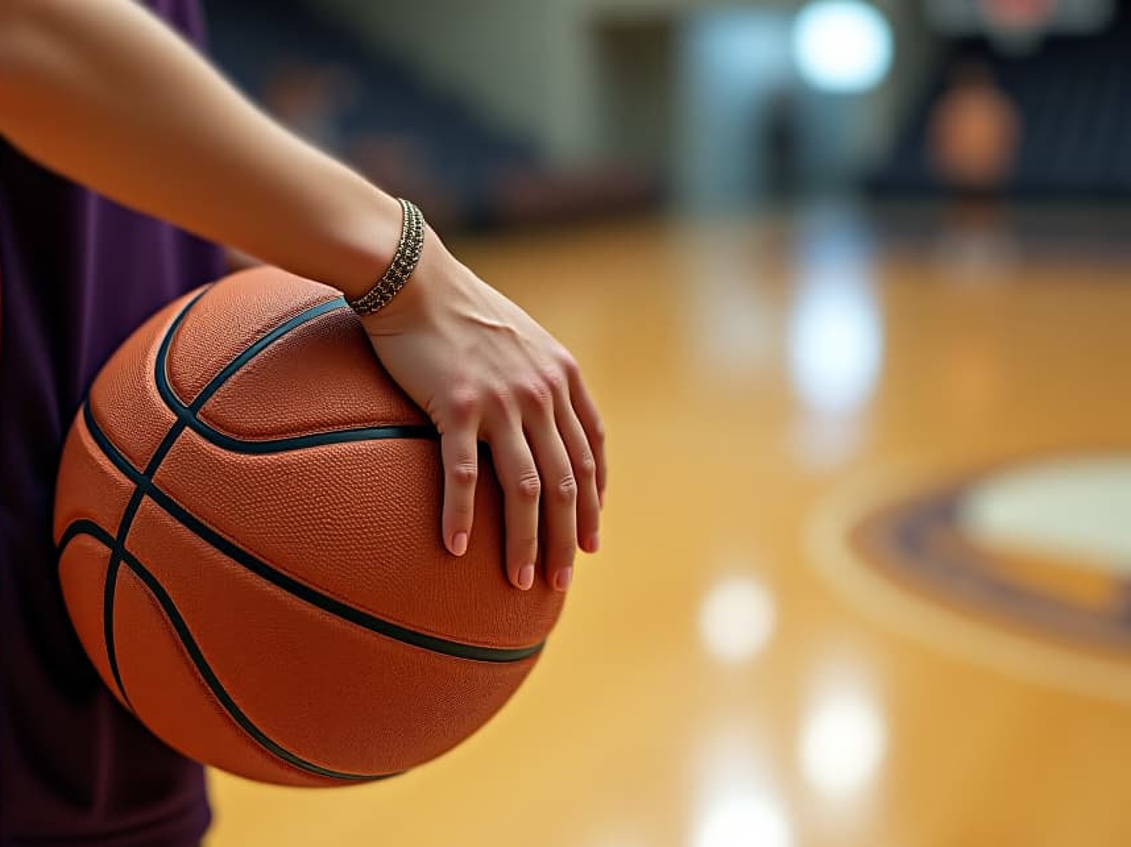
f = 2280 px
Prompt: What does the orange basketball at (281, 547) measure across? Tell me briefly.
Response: The orange basketball at (281, 547): about 24.0 cm.

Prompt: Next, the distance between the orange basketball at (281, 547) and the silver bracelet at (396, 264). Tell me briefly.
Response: Roughly 14.9 cm in a straight line.

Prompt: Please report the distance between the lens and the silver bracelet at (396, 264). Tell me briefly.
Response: The depth is 98.8 cm.

